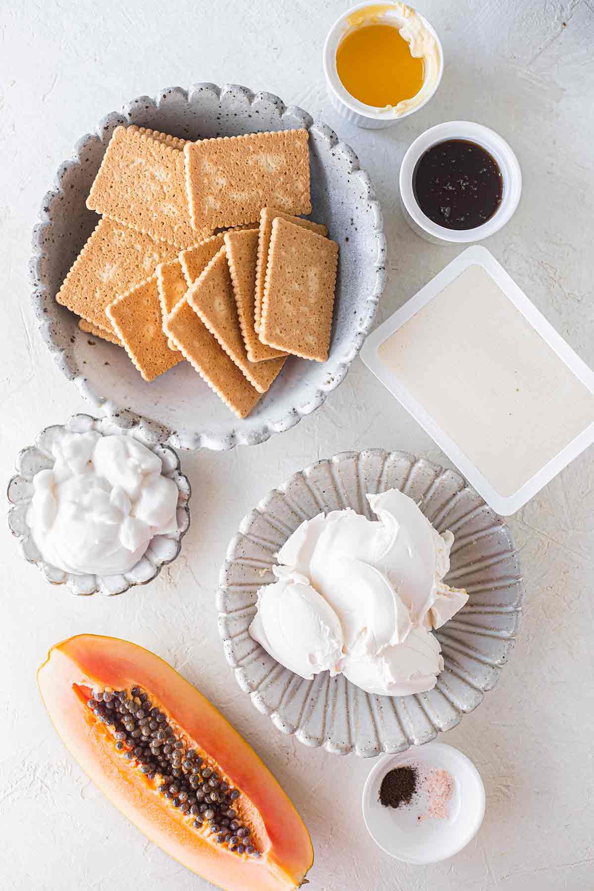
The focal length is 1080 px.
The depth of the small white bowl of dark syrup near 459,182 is 58cm.
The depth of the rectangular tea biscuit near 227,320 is 54cm.
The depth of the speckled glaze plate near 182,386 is 57cm.
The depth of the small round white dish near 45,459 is 60cm.
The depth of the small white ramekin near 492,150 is 58cm.
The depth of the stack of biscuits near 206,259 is 54cm.
